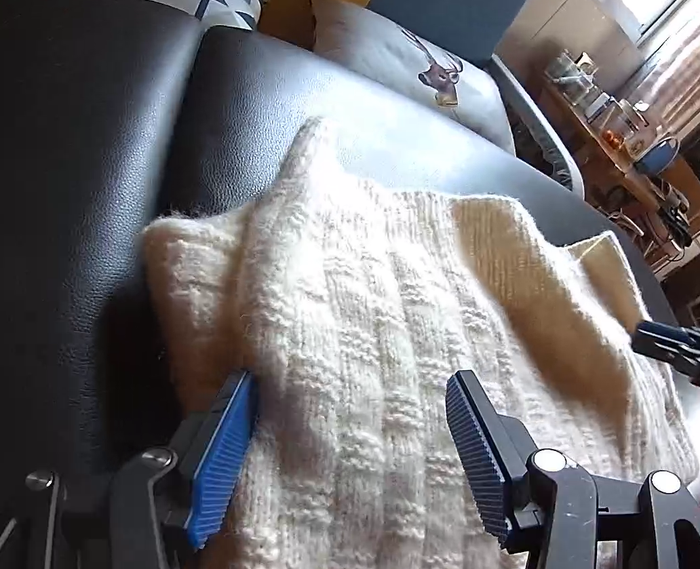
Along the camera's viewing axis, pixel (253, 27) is 573 mm out.
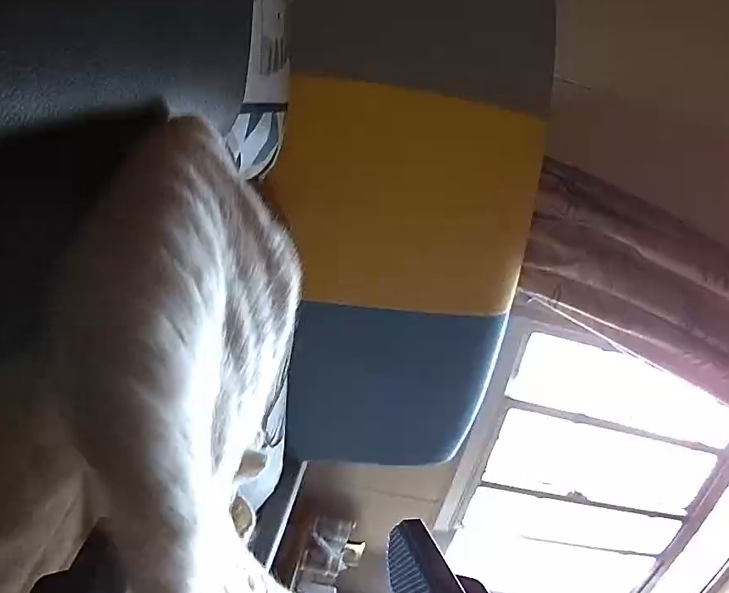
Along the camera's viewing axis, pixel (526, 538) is 1532 mm out.
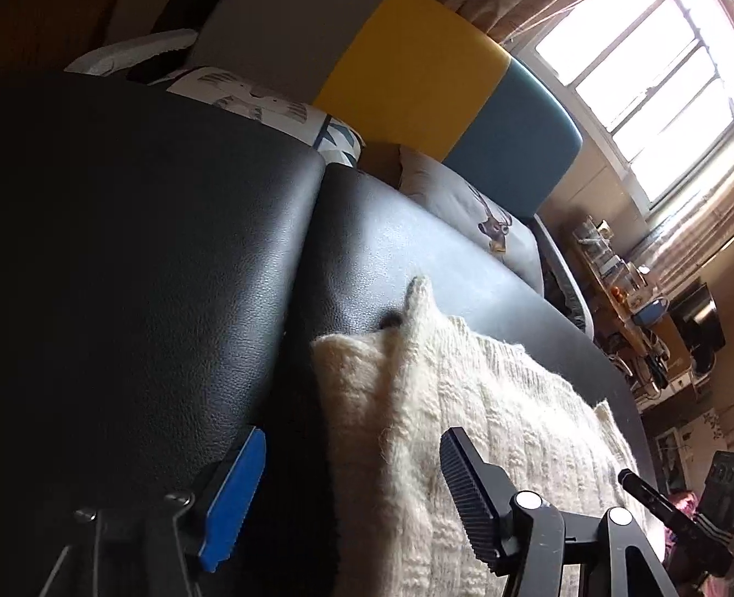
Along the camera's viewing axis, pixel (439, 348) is 194 mm out.
